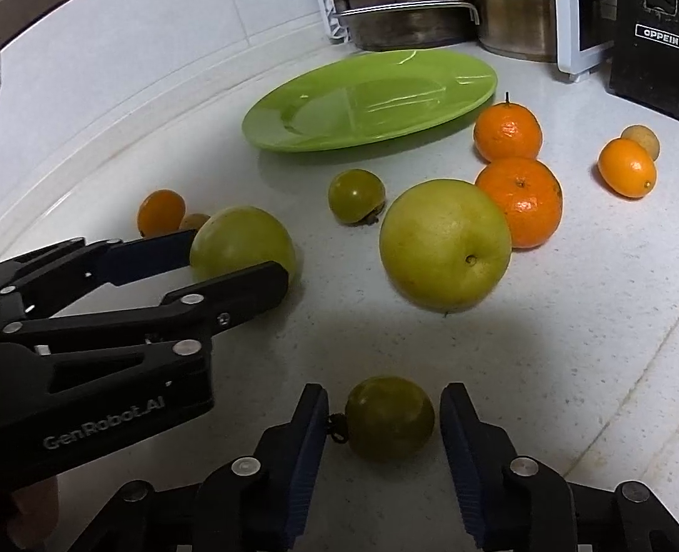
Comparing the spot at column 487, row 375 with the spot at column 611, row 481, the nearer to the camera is the spot at column 611, row 481.
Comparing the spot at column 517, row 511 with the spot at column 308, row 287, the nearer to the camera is the spot at column 517, row 511.
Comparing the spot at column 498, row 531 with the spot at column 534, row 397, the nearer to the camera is the spot at column 498, row 531.
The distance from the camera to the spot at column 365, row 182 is 0.19 m.
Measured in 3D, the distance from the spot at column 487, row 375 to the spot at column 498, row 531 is 0.08 m.
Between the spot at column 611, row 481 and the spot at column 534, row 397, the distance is 0.04 m.
